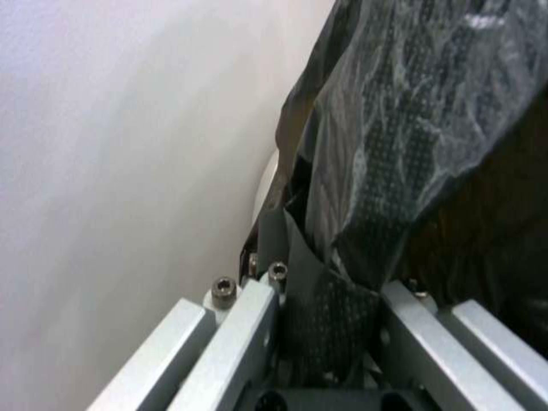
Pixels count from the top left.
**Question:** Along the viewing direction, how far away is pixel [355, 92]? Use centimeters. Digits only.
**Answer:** 7.3

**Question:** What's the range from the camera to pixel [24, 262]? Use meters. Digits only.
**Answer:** 0.147

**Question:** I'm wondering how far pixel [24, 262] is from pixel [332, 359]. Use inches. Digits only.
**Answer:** 6.4

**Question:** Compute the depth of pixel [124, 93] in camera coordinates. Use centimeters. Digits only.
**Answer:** 16.8

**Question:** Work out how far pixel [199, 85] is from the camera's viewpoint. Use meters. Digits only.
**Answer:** 0.214

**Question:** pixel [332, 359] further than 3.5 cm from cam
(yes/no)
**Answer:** yes

